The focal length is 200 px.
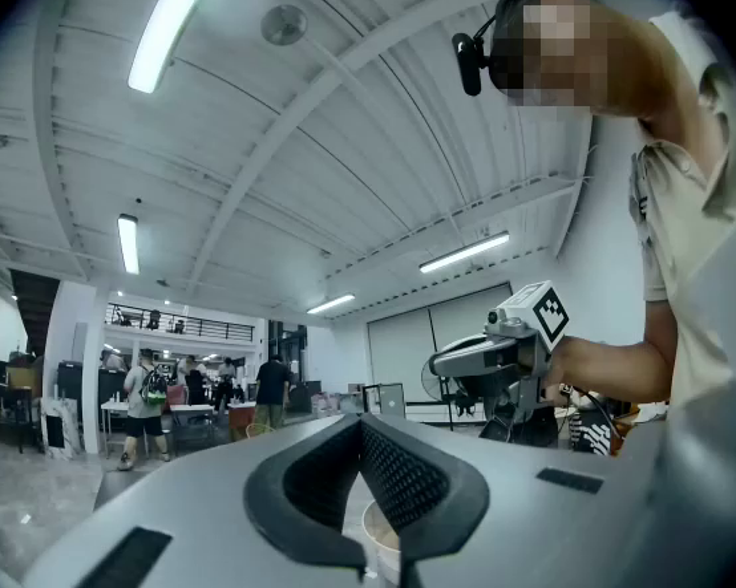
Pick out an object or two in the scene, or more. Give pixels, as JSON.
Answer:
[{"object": "bin", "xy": [376, 531]}]

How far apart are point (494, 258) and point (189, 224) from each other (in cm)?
455.4

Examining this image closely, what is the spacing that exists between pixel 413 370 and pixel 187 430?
15.438ft

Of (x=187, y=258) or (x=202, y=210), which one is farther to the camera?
(x=187, y=258)

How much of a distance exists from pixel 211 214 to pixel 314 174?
1.18 metres

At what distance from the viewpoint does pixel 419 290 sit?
454.6 centimetres

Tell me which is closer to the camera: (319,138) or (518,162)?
(319,138)

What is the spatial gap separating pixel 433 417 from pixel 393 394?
163.5 centimetres

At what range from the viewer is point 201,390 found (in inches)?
126.40

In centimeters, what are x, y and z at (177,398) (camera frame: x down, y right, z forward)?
(175.1, -334.3, 235.1)

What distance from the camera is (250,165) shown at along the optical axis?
129.2 centimetres

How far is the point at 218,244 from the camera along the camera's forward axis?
219.2 cm

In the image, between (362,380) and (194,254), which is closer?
(194,254)

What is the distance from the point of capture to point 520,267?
3.40m

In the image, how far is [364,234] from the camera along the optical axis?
248.7 centimetres

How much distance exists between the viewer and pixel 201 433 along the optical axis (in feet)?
7.78

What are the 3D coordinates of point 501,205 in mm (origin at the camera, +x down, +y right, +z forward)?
(-1036, 1505, 1996)

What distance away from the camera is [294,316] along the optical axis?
467.0 centimetres
